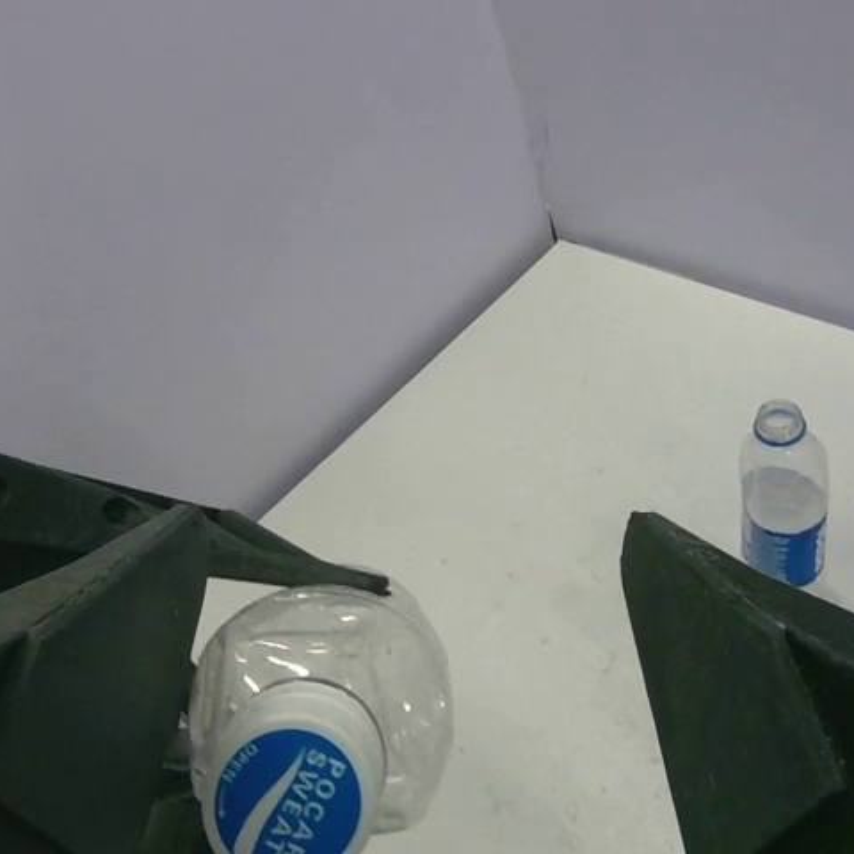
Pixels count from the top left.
- Sweeping your gaze from the left side of the picture, which of the white cap at (290, 796) or the capless blue-labelled bottle at (781, 461) would you notice later?
= the capless blue-labelled bottle
- On a mirror-reversed display of this view, which side of the capless blue-labelled bottle at (781, 461) would the white cap at (290, 796) show up on, right or left?
= right
